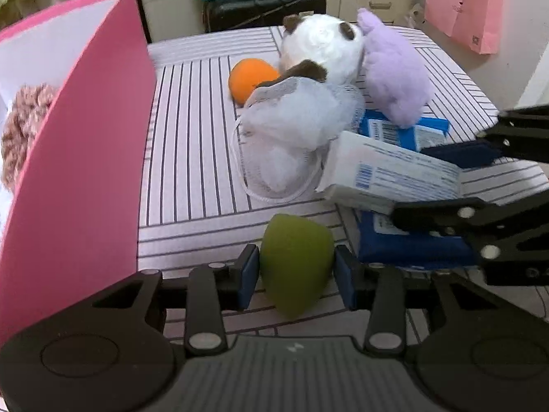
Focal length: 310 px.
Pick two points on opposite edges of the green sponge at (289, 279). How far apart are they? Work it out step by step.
Physical span ≈ 5.2 cm
Edge pixels: (281, 313), (306, 218)
Span in pixels = √((306 − 281)² + (313 − 218)²) = 98 px
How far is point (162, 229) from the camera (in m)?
0.184
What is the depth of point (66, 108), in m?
0.104
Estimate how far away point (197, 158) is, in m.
0.220
